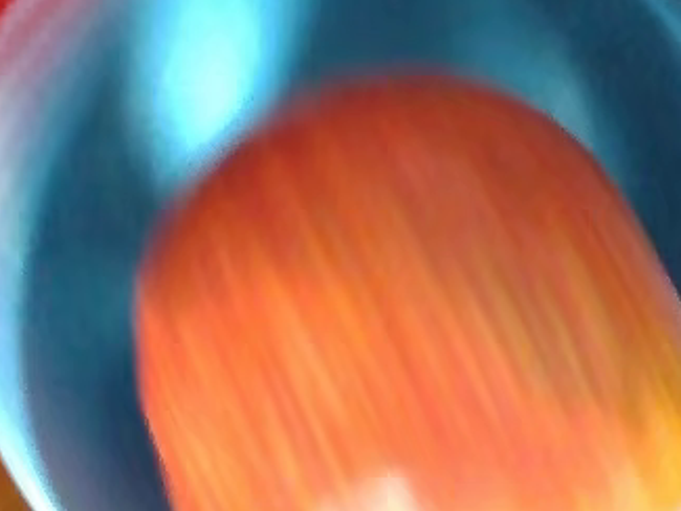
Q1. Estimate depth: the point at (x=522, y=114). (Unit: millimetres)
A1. Around 146 millimetres.

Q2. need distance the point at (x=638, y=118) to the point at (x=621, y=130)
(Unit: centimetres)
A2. Around 0.4 centimetres.

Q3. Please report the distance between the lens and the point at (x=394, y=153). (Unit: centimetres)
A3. Around 13.8 centimetres.

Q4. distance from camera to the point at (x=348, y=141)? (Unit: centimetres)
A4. Around 14.0 centimetres.

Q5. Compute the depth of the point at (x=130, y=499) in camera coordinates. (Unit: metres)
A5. Around 0.196 metres.

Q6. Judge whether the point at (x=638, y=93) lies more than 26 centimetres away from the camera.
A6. No.

